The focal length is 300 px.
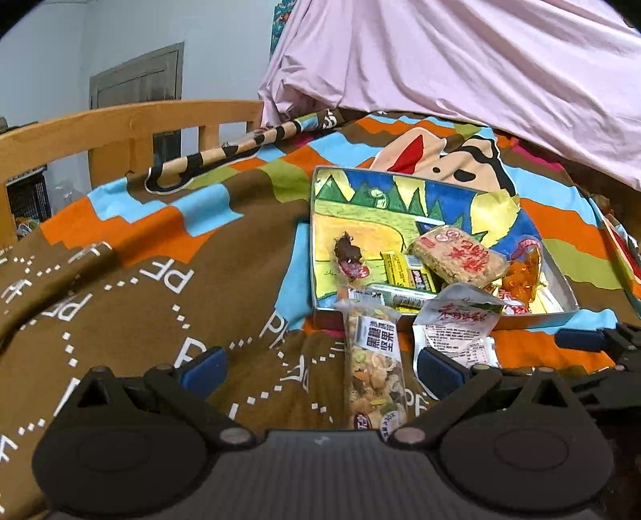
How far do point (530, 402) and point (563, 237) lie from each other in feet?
1.690

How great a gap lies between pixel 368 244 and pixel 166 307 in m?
0.251

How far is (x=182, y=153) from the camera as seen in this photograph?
1228mm

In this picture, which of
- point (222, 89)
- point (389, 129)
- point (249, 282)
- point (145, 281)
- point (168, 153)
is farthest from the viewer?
point (168, 153)

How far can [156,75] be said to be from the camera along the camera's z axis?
104.8cm

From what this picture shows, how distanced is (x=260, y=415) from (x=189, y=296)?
0.304ft

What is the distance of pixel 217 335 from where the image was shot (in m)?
0.178

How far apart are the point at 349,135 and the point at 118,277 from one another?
0.500 m

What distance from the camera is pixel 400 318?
25.4cm

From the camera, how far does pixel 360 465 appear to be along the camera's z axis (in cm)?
5.0

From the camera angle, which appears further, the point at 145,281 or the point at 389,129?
the point at 389,129

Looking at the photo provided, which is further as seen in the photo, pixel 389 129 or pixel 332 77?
pixel 332 77

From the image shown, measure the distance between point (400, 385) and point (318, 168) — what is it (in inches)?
12.82

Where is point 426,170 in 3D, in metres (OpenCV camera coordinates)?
(0.174, -0.181, 0.458)

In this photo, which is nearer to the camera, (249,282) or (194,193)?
(249,282)

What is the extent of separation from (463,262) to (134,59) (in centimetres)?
182.2

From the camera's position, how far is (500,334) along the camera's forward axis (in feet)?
0.925

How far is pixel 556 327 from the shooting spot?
29.6cm

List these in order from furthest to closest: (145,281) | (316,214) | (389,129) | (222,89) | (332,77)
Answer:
1. (222,89)
2. (332,77)
3. (389,129)
4. (316,214)
5. (145,281)

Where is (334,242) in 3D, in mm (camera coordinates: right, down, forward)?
(13, -42, 353)

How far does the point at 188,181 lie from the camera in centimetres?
38.2

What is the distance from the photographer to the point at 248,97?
101.3 centimetres

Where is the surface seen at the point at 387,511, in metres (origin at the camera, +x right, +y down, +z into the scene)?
(0.011, 0.039, 0.038)
